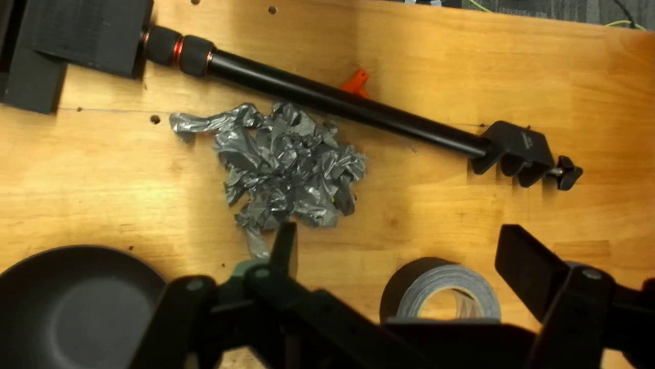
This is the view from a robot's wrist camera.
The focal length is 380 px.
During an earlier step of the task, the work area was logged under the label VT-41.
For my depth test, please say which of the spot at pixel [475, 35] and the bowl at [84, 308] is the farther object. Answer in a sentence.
The spot at pixel [475, 35] is farther.
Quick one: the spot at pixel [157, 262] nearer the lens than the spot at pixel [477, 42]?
Yes.
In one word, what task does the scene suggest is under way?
Cleaning
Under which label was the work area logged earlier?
The work area was logged under the label VT-41.
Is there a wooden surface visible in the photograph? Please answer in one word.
Yes
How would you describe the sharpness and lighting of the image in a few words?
Slightly soft focus, adequately lit
